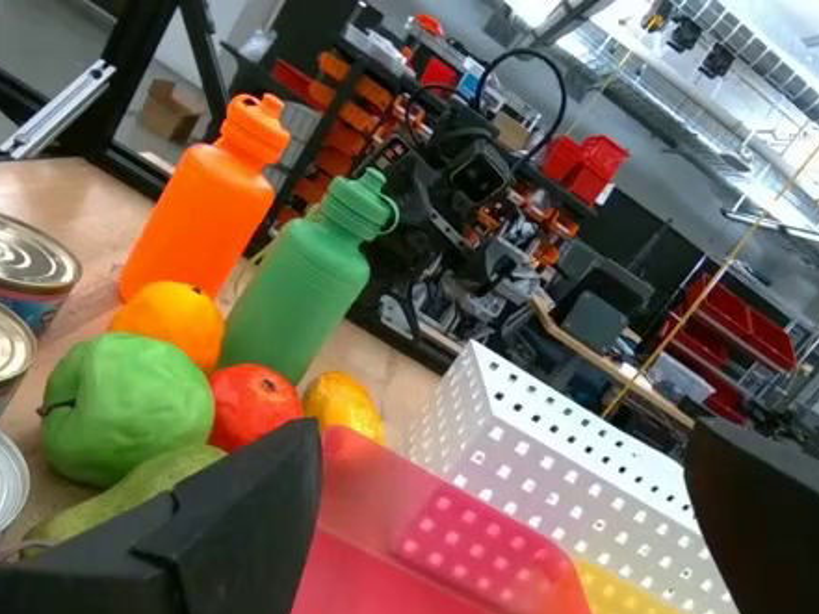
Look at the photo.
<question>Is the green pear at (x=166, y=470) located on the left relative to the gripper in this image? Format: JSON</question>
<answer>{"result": true}</answer>
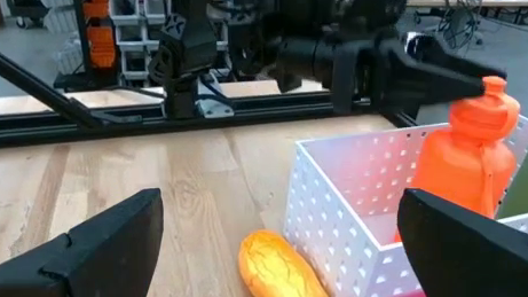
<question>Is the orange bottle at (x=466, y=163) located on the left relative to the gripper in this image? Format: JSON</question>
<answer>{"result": false}</answer>
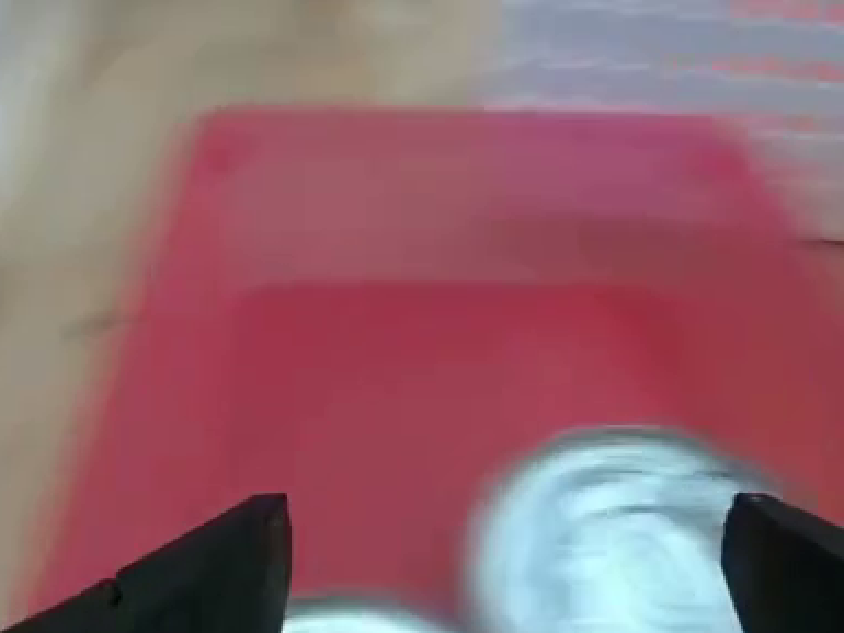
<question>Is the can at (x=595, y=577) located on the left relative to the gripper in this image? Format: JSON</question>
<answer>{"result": false}</answer>
